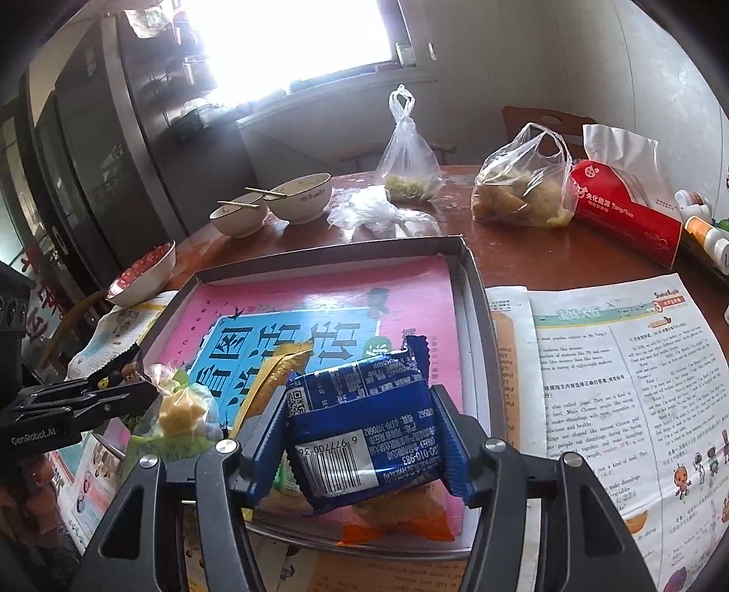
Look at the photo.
(1) does the camera sit more than 0.08 metres from the blue foil packet at pixel (360, 419)
Answer yes or no.
Solution: yes
(2) Estimate how far the surface at (512, 305) lies from the blue foil packet at pixel (360, 419) in the physical scene.
Solution: about 0.161 metres
(3) Where along the depth axis is the surface at (267, 119), counting from the camera?
Solution: about 0.976 metres
(4) Of the two, the surface at (430, 92) and the surface at (250, 308), which one is farther back?
Solution: the surface at (430, 92)
(5) How far back from the surface at (512, 305) is the surface at (195, 171) along the optical axis?
Solution: about 0.597 metres
(6) So which is further, the surface at (203, 172) or the surface at (473, 528)?
Solution: the surface at (203, 172)
